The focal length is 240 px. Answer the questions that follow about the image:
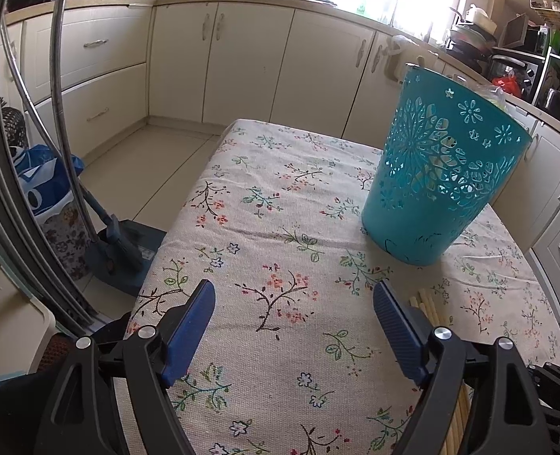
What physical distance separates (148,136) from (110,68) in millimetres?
463

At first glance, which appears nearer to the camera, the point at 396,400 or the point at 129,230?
the point at 396,400

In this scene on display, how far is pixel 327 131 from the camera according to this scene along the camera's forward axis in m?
1.130

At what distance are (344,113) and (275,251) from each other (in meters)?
1.071

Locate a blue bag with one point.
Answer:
(41, 182)

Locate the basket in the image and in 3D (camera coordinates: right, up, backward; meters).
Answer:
[432,182], at (0.112, 0.032, -0.152)

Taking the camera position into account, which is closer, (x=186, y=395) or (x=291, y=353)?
(x=186, y=395)

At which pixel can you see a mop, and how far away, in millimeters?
(115, 238), 492 millimeters

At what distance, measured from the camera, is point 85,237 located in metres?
0.498

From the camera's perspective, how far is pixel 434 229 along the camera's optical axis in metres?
0.172

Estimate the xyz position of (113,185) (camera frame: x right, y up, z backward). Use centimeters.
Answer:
(-69.2, 16.6, -82.6)

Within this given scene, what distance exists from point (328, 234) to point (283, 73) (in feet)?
3.395

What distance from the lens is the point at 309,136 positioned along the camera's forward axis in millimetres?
365

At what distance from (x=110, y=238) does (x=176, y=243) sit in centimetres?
45.9

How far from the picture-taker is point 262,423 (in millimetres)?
94

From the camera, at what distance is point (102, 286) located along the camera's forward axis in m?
0.540

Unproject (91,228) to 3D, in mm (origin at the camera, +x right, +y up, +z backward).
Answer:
(-396, -6, -400)

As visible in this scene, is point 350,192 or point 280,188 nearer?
point 280,188

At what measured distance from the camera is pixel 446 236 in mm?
175

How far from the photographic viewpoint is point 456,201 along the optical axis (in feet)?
0.487

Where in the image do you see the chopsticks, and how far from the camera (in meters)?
[427, 305], 0.173 meters
